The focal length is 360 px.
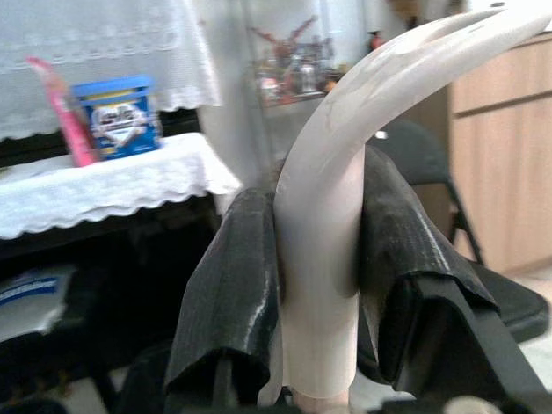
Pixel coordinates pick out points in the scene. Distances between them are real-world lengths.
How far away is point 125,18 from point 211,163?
1.487ft

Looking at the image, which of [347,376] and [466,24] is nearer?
[466,24]

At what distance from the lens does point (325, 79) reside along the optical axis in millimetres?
1211

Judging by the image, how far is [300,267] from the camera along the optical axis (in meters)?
0.077

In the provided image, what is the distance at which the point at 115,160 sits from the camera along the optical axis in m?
0.762

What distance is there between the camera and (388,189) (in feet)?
0.240

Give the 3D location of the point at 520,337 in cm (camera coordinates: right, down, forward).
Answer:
(47.9, 25.6, 68.6)

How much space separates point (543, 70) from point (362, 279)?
1298 millimetres

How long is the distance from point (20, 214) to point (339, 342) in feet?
2.756

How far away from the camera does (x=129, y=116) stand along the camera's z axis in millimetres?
796

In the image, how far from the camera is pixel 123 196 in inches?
30.02

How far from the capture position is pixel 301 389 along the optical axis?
0.099 m

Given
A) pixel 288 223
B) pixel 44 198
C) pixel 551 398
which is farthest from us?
pixel 44 198

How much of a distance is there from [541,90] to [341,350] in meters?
1.299

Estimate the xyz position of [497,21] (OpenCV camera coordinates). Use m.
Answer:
(0.038, -0.032, 0.060)

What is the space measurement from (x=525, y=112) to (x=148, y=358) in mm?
1283

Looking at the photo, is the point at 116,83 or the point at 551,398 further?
the point at 116,83

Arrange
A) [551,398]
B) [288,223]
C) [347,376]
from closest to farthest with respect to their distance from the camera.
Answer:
[551,398]
[288,223]
[347,376]

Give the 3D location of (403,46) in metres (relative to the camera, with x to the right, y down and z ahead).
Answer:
(0.022, -0.028, 0.061)

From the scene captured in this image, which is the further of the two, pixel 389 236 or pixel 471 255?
pixel 471 255

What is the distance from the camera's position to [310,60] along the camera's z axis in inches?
47.70

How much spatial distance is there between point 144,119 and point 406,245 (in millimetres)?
845

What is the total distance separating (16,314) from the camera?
73.6 cm
